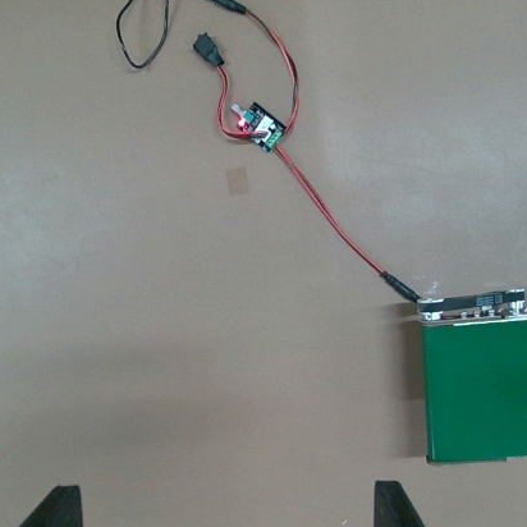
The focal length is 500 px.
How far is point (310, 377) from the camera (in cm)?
59.8
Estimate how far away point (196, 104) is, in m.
0.569
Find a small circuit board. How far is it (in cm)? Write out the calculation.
Location: (256, 122)
Endpoints: (233, 105), (278, 140)
Apparent size = sqrt((278 - 233)**2 + (140 - 105)**2) = 57 px
True size ~ 6.6 cm
Depth = focal length * true size / apparent size = 500 * 6.6 / 57 = 57.9 cm
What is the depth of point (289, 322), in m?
0.592
